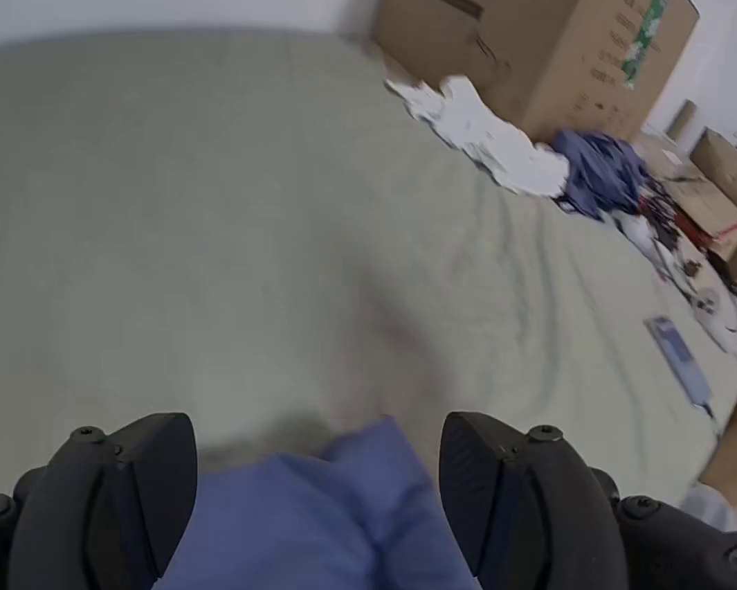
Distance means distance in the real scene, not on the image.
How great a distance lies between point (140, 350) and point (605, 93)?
0.906 metres

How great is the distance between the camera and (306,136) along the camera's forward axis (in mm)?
516

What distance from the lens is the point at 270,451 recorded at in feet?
0.849

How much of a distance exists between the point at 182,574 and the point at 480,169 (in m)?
0.636

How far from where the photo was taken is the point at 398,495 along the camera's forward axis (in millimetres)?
247

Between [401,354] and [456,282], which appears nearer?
[401,354]

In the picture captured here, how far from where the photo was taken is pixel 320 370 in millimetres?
310

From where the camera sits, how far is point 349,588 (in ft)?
0.687

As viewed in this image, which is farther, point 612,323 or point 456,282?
point 612,323

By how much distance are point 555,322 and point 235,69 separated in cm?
65.9

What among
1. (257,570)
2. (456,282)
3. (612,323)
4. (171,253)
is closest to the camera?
(257,570)

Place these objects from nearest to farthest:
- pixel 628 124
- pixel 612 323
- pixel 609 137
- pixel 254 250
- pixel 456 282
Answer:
1. pixel 254 250
2. pixel 456 282
3. pixel 612 323
4. pixel 609 137
5. pixel 628 124

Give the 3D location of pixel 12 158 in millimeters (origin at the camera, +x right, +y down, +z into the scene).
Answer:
(-435, -154, 323)

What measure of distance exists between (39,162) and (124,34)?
514 mm

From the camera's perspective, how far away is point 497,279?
1.456 feet

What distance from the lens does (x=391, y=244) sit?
1.402 feet

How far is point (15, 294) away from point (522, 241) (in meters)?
0.581

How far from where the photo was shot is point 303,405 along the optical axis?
288 mm

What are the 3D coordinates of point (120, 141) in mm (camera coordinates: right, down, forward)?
(-310, -187, 398)

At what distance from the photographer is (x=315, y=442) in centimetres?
27.2

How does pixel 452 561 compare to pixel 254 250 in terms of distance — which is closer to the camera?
pixel 452 561

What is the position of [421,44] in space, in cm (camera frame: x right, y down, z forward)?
(14.1, -58.7, 80.2)

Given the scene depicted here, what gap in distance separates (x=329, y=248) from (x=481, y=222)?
0.744 feet
